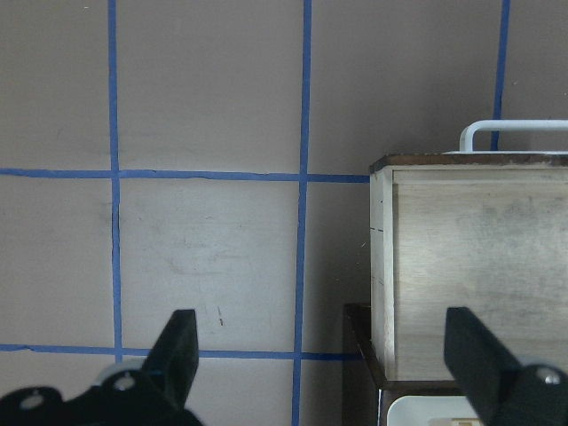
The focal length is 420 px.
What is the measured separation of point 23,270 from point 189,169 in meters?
0.258

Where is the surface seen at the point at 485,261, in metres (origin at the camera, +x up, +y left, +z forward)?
(-0.050, -0.195, 0.416)

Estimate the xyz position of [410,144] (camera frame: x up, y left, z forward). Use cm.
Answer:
(8.5, -15.0, 52.4)

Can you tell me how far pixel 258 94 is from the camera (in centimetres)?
51.8

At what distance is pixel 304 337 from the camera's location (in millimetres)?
551

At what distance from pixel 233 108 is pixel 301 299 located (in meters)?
0.260

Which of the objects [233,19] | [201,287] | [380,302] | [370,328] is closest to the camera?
[380,302]

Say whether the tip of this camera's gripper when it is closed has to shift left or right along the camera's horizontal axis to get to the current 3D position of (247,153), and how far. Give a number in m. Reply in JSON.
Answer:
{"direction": "left", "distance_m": 0.067}

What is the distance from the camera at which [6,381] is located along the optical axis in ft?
1.835

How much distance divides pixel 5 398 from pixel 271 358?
486 mm

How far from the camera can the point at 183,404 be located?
0.128 meters

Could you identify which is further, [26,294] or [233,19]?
[26,294]

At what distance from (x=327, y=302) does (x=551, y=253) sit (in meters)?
0.261

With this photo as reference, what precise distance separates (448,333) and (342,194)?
0.395m

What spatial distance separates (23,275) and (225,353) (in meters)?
0.285

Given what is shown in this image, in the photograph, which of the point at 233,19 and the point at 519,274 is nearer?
the point at 519,274

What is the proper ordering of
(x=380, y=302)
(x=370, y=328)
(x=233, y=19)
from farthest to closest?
1. (x=233, y=19)
2. (x=370, y=328)
3. (x=380, y=302)

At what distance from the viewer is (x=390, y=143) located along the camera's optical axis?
52.3cm

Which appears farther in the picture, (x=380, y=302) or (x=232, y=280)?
(x=232, y=280)

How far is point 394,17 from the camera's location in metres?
0.507

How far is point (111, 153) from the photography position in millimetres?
526

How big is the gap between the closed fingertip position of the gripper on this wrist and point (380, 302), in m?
0.260

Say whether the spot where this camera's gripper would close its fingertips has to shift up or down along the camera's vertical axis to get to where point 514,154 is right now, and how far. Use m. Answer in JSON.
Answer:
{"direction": "up", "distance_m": 0.087}

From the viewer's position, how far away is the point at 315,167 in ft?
1.729

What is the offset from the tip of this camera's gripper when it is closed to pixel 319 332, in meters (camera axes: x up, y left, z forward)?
(-0.121, -0.026, 0.391)

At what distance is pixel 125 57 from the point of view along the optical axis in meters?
0.513

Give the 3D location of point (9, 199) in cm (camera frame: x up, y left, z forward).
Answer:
(1.6, 36.3, 53.3)
